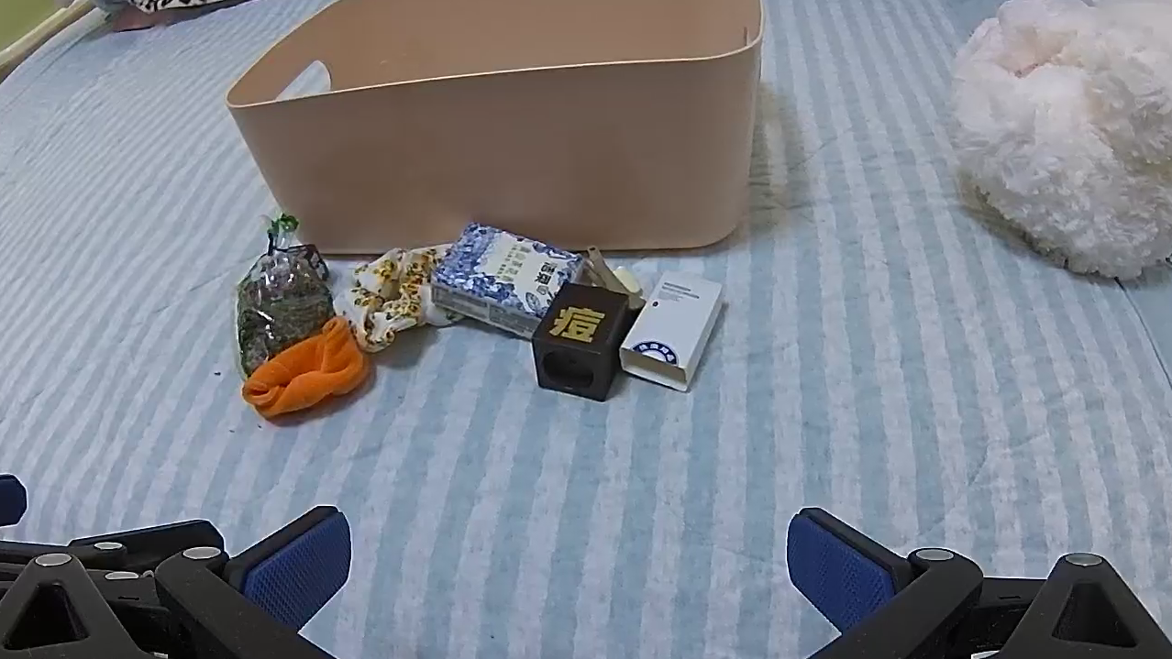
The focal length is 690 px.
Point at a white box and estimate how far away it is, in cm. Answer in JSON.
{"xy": [666, 338], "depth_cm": 30.7}
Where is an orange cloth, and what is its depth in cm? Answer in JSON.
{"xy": [319, 367], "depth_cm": 31.7}
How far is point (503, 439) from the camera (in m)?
0.299
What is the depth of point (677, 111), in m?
0.295
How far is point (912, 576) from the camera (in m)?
0.091
